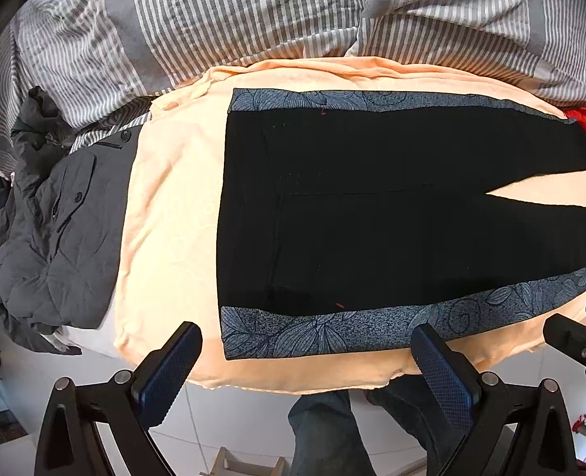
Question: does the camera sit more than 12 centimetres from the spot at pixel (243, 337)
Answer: Yes.

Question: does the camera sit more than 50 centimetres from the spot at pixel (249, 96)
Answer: No.

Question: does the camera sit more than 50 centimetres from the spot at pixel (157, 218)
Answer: No.

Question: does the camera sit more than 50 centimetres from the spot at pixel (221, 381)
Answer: No.

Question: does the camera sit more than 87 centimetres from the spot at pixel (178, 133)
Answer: No.

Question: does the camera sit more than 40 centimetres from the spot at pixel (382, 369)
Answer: No.

